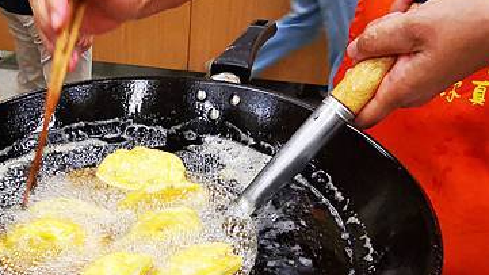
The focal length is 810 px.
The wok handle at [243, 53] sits 70.4 cm from the camera.
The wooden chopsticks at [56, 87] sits 56.2 cm from the camera.
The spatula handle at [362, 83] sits 57.6 cm from the camera.
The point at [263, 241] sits 58.8 cm from the camera.
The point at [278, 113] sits 65.7 cm from the camera.
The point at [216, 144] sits 67.7 cm from the camera.
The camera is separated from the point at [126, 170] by 63.3 cm.
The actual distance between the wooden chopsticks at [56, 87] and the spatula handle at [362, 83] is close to 21.8 cm.
